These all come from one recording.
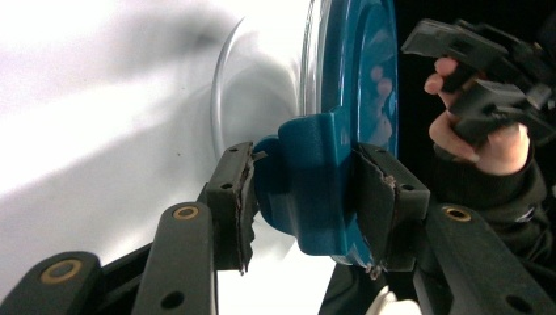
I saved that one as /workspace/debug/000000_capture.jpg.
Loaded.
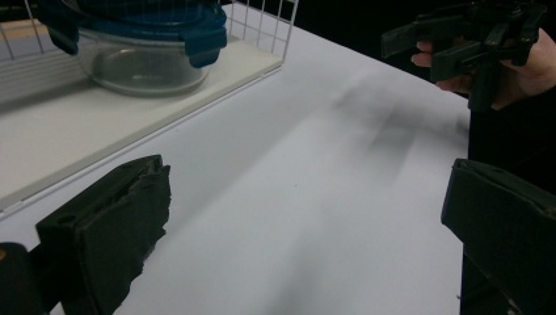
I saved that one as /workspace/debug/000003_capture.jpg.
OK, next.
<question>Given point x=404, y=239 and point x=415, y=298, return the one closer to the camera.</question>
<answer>Point x=415, y=298</answer>
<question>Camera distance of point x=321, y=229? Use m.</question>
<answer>0.216 m</answer>
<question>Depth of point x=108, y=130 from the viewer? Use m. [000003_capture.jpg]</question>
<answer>0.226 m</answer>
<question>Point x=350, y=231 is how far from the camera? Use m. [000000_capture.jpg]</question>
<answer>0.102 m</answer>
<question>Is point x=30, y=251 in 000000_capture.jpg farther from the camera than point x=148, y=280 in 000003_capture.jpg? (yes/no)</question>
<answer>No</answer>
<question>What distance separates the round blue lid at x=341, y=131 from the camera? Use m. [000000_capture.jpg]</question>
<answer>0.093 m</answer>
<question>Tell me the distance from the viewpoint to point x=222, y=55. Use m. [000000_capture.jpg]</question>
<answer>0.183 m</answer>
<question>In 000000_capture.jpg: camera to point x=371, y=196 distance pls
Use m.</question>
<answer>0.086 m</answer>
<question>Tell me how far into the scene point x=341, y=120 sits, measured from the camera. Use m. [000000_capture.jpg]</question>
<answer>0.093 m</answer>
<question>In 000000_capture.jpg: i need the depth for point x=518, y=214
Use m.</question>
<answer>0.301 m</answer>
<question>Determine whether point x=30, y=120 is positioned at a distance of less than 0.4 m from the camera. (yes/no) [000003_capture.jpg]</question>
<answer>Yes</answer>
